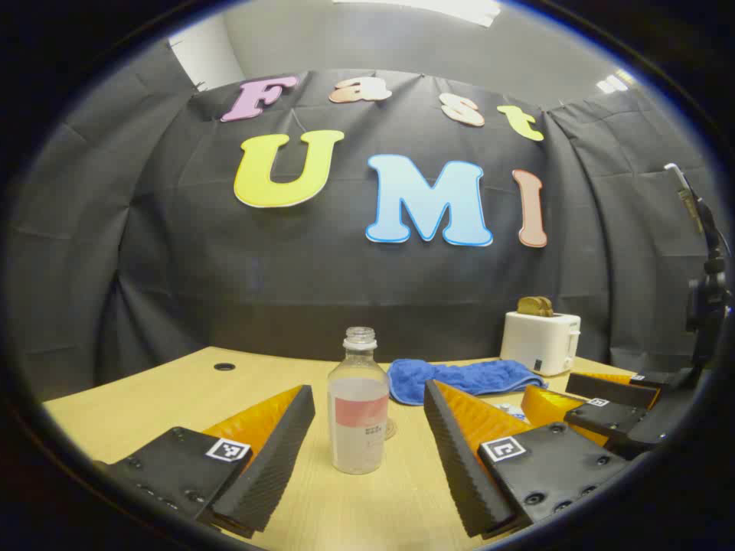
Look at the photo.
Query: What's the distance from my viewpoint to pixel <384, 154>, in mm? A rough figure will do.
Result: 681
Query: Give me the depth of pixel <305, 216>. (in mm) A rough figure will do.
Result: 660
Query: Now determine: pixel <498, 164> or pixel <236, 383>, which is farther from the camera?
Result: pixel <498, 164>
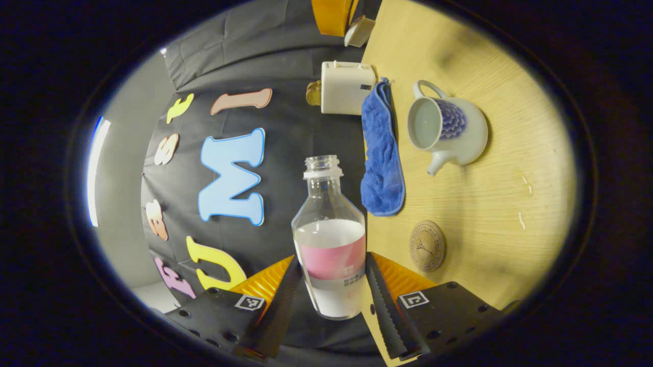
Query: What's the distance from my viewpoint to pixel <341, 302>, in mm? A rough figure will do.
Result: 110
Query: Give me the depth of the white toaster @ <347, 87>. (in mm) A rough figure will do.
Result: 394
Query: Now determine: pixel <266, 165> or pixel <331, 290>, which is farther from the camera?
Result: pixel <266, 165>
